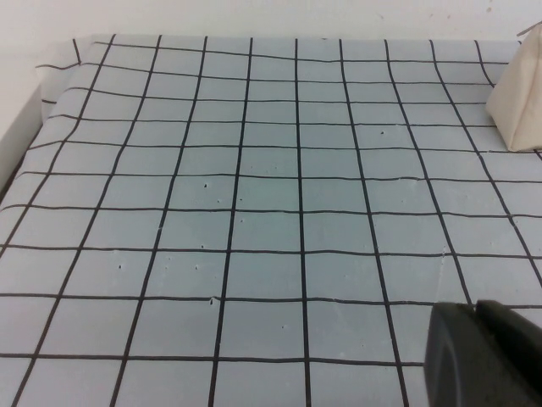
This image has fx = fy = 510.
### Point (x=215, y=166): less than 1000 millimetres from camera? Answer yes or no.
Yes.

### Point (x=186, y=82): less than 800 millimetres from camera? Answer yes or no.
Yes.

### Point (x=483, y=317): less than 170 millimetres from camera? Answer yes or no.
Yes.

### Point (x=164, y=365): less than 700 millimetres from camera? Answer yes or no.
Yes.

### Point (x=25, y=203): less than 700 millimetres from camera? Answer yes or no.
Yes.

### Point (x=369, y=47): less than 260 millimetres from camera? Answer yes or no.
No.

